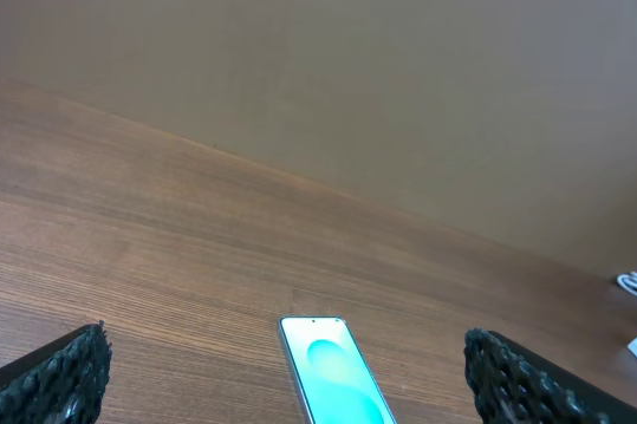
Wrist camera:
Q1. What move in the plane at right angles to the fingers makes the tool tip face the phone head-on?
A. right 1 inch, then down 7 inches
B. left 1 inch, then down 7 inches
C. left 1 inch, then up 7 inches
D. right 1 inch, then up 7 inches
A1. A.

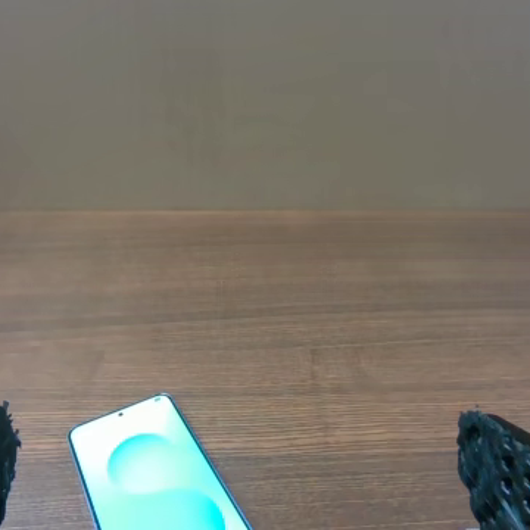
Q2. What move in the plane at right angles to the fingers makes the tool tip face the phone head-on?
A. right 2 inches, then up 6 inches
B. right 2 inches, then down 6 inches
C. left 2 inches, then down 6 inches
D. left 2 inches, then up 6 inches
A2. C.

